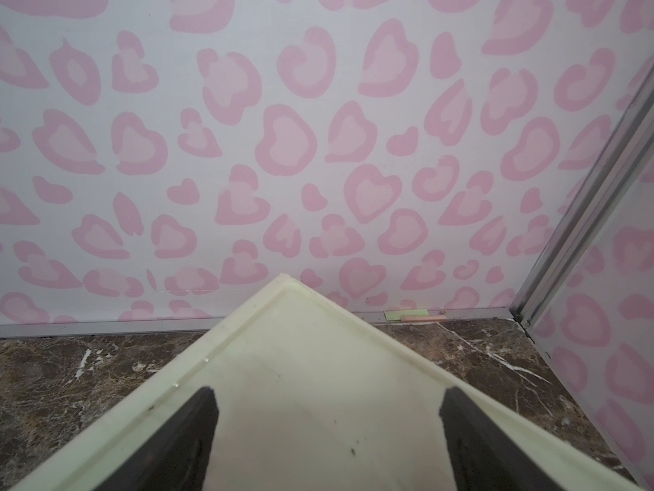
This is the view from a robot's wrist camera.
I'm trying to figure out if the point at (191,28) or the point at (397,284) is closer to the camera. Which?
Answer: The point at (191,28).
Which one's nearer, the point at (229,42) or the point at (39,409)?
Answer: The point at (229,42).
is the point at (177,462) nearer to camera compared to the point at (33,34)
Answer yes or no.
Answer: Yes.
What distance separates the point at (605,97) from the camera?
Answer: 31.2 centimetres.
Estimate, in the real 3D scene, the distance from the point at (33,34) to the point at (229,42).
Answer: 17.1 centimetres.
